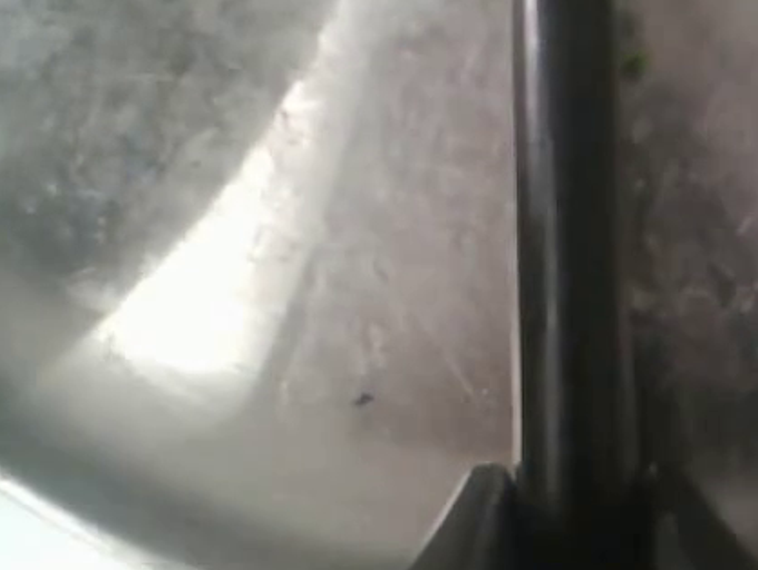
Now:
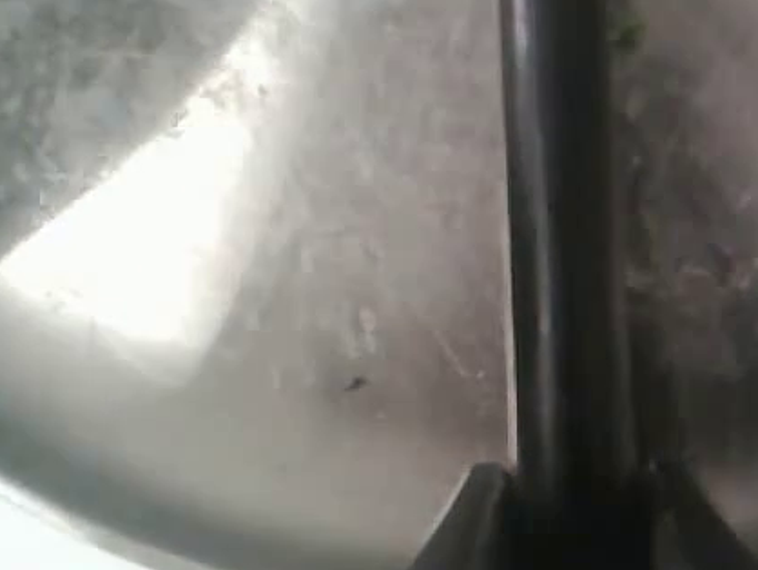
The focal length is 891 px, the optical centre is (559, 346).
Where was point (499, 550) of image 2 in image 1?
on the gripper
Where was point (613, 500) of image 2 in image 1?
on the gripper
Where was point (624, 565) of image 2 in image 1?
on the gripper
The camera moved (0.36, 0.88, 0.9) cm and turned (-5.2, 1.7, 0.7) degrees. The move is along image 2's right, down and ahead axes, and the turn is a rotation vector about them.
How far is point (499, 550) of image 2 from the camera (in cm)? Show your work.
In image 1: it moves with the camera, so can't triangulate
Depth ≈ 9.8 cm
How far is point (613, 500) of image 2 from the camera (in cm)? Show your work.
In image 1: it moves with the camera, so can't triangulate
Depth ≈ 10.7 cm
